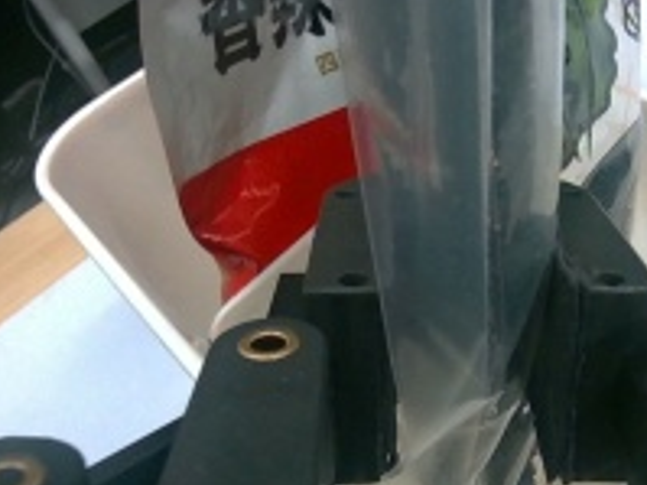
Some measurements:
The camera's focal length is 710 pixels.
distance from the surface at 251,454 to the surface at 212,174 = 12.3 cm
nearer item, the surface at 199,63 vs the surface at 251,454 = The surface at 251,454
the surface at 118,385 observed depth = 26.8 cm
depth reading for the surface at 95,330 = 29.1 cm
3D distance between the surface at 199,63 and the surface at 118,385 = 14.5 cm
